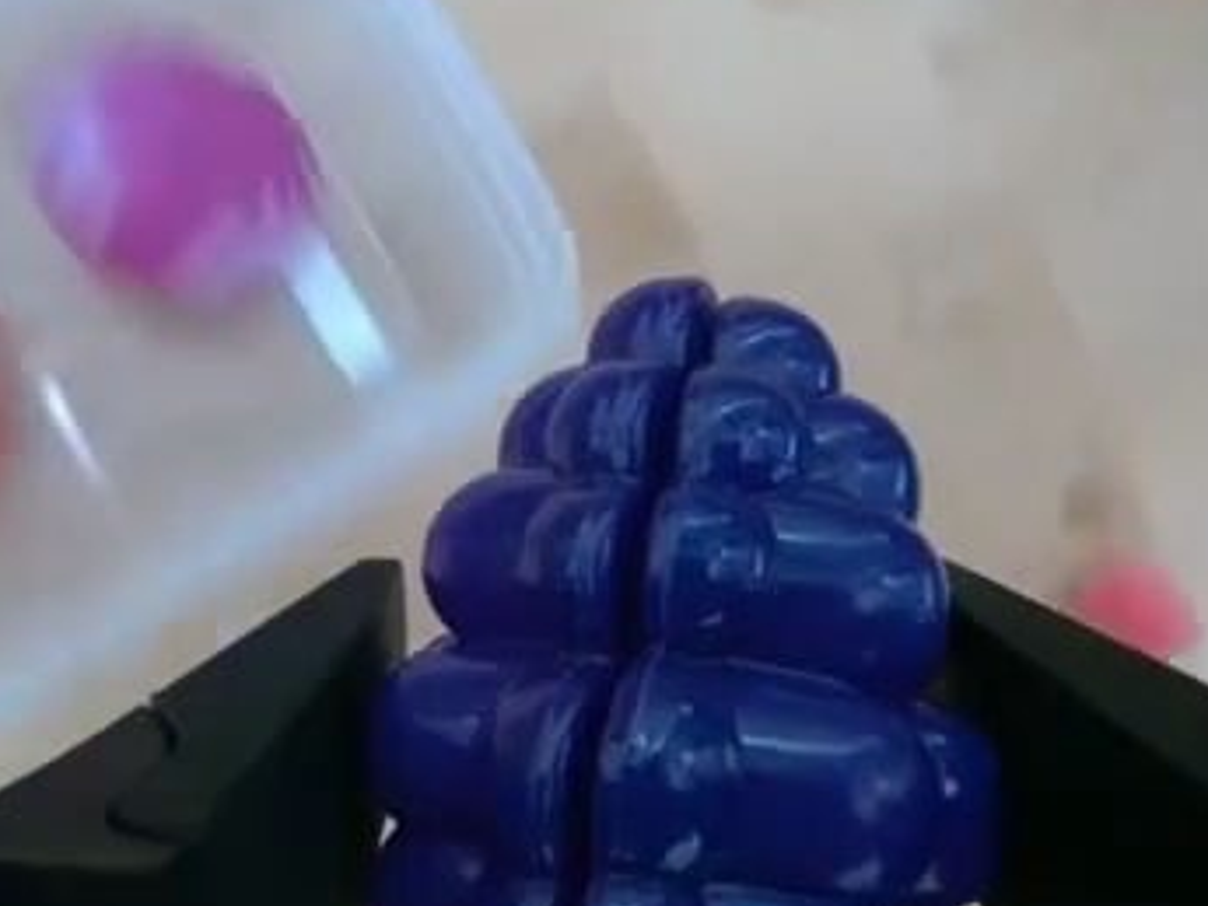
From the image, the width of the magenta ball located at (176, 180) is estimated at 5 cm.
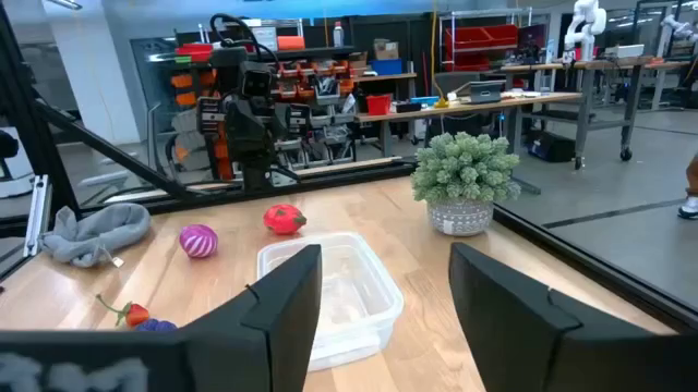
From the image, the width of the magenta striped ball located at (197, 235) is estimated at 5 cm.
